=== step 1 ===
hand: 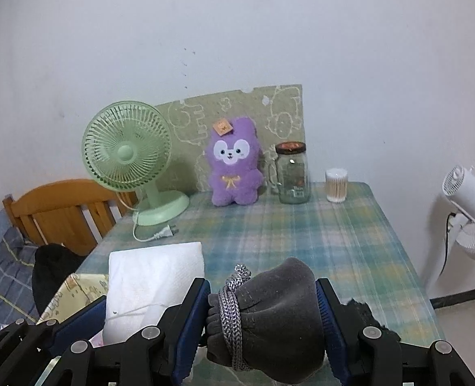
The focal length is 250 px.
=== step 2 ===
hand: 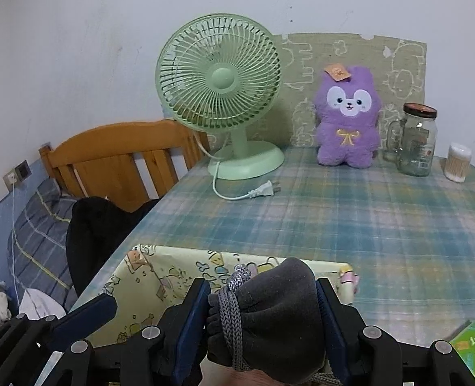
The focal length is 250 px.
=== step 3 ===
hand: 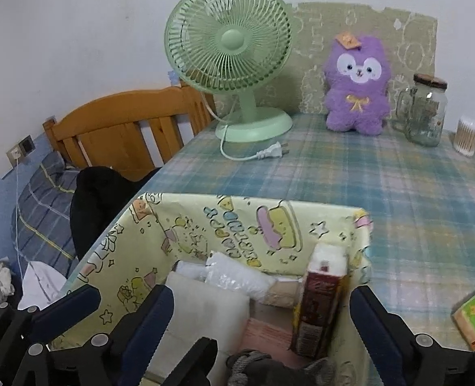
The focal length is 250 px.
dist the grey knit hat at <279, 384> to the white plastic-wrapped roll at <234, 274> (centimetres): 10.7
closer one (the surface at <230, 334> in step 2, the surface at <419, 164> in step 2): surface at <230, 334> in step 2
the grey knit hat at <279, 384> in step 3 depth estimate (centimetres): 10.8
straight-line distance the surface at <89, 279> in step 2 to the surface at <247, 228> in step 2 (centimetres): 59.0
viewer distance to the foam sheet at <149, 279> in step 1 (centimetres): 13.9
